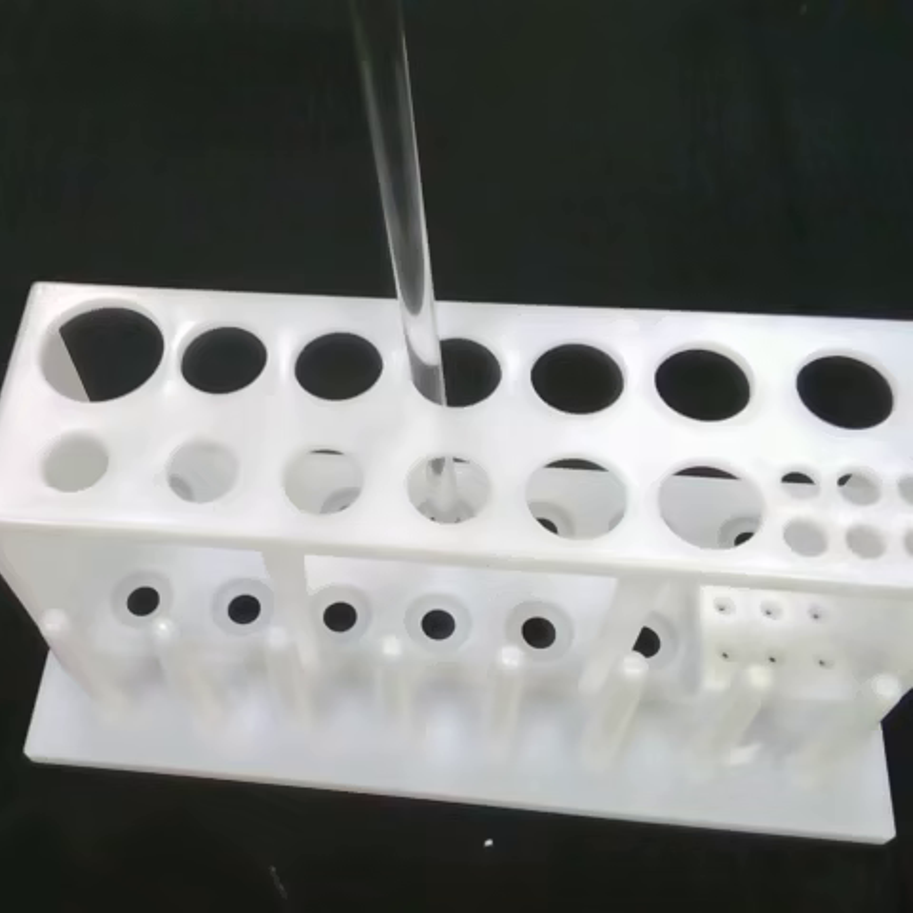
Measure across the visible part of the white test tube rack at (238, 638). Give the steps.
True size: about 13.2 cm
Edges: (429, 798), (452, 302)
Size in the image = sqrt((452 - 429)^2 + (798 - 302)^2) = 497 px
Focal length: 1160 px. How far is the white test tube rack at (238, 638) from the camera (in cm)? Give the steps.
Depth = focal length * true size / size in the image = 1160 * 13.2 / 497 = 30.8 cm
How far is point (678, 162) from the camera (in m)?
0.422
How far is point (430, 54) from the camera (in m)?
0.458
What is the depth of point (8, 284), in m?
0.413
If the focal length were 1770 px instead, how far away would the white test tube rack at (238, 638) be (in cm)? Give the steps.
Depth = focal length * true size / size in the image = 1770 * 13.2 / 497 = 47.0 cm
